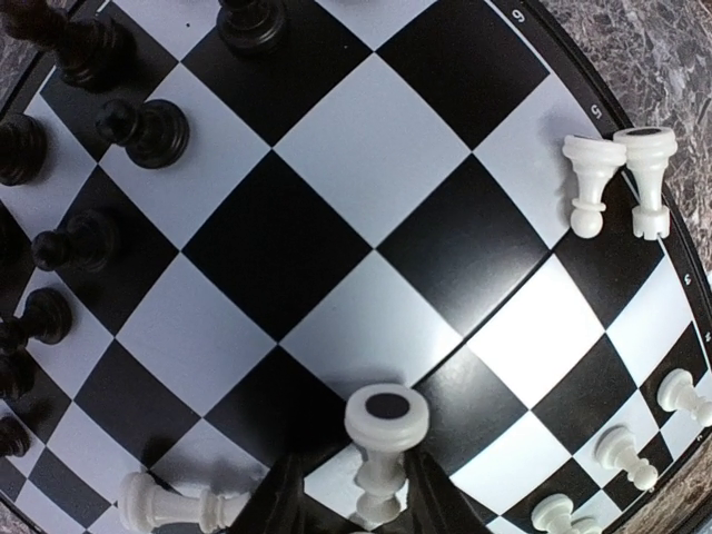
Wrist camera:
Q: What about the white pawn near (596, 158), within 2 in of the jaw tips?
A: no
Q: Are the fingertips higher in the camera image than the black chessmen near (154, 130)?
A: no
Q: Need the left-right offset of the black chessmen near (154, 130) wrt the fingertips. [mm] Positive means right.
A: -41
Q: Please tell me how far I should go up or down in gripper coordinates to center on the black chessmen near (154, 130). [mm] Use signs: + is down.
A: -85
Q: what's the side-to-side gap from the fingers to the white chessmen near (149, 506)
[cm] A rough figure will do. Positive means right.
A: -6
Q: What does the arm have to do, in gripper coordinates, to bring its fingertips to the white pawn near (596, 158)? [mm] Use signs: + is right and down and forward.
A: 52, -81, 11
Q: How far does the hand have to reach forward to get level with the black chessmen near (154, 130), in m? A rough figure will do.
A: 0.01
